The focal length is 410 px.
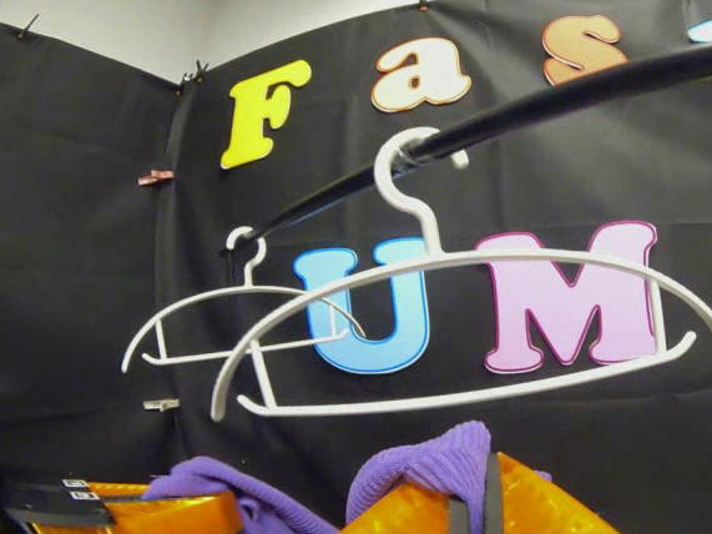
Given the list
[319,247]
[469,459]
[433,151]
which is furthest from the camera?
[319,247]

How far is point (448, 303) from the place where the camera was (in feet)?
2.481

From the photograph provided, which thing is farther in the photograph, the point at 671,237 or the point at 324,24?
the point at 324,24

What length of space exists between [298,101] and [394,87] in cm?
26.0

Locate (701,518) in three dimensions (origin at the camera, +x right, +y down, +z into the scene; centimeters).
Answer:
(70.8, 67.4, 46.3)

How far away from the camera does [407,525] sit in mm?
88

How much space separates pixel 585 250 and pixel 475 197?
243 millimetres

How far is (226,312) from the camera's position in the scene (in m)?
1.007

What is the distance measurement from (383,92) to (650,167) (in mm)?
613

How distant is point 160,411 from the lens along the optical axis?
1022 millimetres

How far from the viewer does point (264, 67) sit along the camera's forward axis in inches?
39.78

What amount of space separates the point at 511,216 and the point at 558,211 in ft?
0.295

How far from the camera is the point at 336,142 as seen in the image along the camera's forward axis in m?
0.886

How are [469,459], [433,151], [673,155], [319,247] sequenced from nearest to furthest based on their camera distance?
[469,459]
[433,151]
[673,155]
[319,247]

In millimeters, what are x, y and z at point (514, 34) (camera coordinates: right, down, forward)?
(318, -620, 724)

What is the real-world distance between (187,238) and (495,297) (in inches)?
32.33

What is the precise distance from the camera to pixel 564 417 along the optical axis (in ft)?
2.087

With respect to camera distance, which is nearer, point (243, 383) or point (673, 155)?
point (673, 155)

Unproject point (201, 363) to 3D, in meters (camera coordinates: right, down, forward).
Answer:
(-0.439, 0.286, 1.010)

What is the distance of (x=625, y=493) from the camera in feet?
1.842

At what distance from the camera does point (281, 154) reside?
95.0 centimetres

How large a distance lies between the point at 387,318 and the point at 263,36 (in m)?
1.115

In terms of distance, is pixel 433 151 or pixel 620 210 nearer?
pixel 433 151
